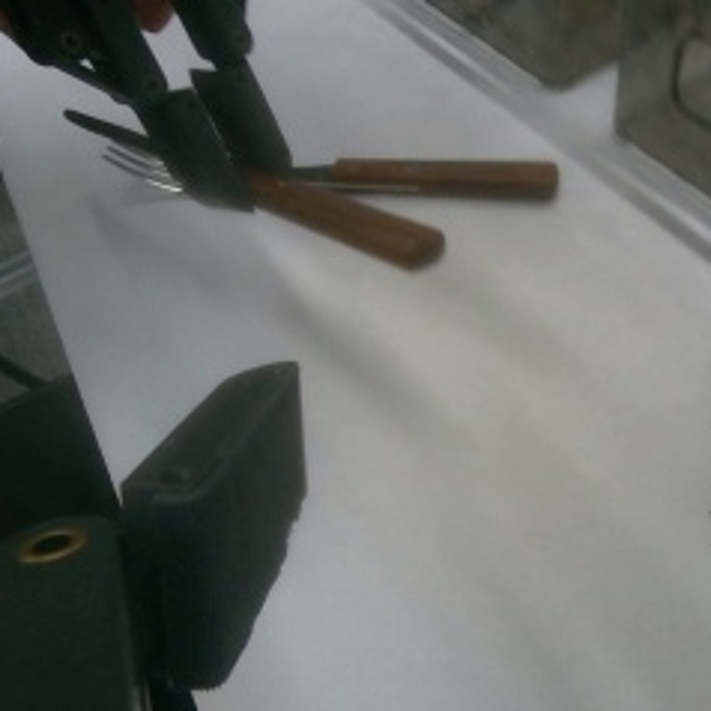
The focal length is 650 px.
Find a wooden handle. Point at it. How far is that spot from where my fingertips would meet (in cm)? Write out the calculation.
Where the fingertips would meet: at (504, 396), depth ~ 11.2 cm
Wooden handle: at (488, 180), depth ~ 26.9 cm
Ahead = object depth - fingertip depth = 26.9 - 11.2 = 15.7 cm
Right of the fingertips ~ 0.6 cm
Down from the fingertips ~ -8.0 cm
Straight-line distance = sqrt(ahead**2 + right**2 + down**2) = sqrt(15.7**2 + 0.6**2 + (-8.0)**2) = 17.6 cm
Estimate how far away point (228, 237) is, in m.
0.28
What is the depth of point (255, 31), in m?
0.37
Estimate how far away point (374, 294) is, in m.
0.25
